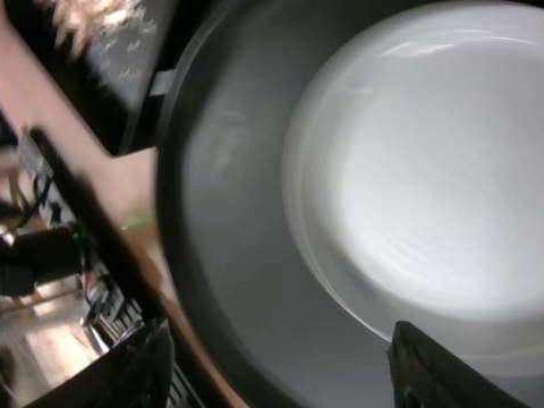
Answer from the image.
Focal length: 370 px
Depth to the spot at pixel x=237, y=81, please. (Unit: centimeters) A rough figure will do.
29 cm
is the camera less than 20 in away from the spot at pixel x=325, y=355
yes
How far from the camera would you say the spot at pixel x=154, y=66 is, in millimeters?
285 mm
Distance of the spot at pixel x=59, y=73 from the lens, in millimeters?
405 mm
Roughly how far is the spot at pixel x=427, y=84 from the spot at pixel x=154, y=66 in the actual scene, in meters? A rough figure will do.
0.20 m
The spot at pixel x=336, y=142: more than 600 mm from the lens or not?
no
